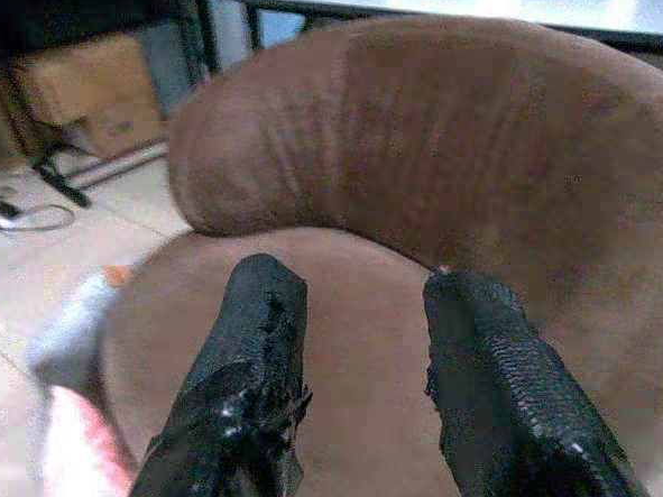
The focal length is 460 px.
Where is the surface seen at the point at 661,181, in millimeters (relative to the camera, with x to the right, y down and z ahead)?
(329, -67, 450)

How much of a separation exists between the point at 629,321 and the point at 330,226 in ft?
1.830

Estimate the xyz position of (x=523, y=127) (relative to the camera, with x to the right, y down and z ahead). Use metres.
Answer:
(0.259, -0.163, 0.608)

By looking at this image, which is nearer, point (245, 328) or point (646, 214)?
point (245, 328)

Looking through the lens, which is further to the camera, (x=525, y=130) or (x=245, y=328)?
(x=525, y=130)

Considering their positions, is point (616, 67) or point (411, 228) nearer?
point (616, 67)

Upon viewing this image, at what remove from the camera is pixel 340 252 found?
0.805 metres

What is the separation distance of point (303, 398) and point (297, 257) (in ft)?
2.369

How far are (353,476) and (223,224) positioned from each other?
513mm

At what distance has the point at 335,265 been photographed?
768 millimetres

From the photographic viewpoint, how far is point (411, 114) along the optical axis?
71.8 centimetres

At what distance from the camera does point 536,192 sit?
0.584m

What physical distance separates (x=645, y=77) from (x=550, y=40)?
0.458 feet

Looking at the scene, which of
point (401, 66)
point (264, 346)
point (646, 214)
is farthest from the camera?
point (401, 66)

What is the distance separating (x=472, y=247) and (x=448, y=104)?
8.57 inches

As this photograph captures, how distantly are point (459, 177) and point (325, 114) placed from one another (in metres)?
0.264

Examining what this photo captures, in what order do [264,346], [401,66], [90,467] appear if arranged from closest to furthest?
[264,346] < [90,467] < [401,66]

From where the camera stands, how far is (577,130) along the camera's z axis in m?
0.553

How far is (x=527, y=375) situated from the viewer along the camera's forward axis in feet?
0.204

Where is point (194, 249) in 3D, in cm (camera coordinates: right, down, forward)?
(-24.9, 0.2, 83.0)

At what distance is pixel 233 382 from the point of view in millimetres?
61

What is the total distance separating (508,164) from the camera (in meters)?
0.619

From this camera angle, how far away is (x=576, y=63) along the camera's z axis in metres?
0.586
